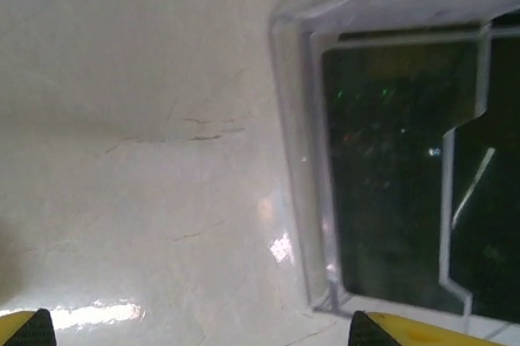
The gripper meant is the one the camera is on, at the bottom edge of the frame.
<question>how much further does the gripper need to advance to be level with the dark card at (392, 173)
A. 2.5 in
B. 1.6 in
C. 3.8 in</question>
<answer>B</answer>
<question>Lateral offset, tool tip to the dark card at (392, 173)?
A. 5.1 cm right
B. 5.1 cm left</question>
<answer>A</answer>
